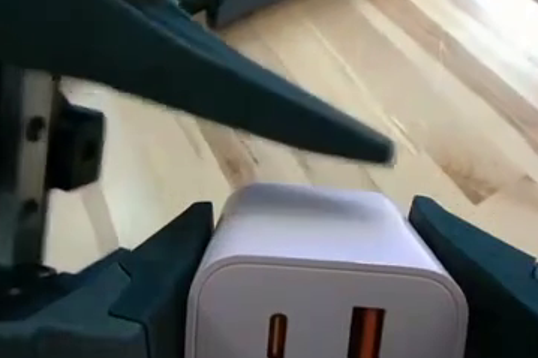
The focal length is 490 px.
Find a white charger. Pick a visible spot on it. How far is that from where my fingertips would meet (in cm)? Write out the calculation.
Where the fingertips would meet: at (331, 228), depth ≈ 10.9 cm
White charger: at (327, 312), depth ≈ 7.1 cm
Ahead = object depth - fingertip depth = 7.1 - 10.9 = -3.8 cm
Right of the fingertips ≈ -0.4 cm
Down from the fingertips ≈ 0.6 cm
Distance = √(ahead² + right² + down²) = √((-3.8)² + (-0.4)² + 0.6²) = 3.9 cm
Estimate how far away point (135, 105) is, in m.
0.442
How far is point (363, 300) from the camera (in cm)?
7.1
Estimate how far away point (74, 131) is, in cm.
13.4
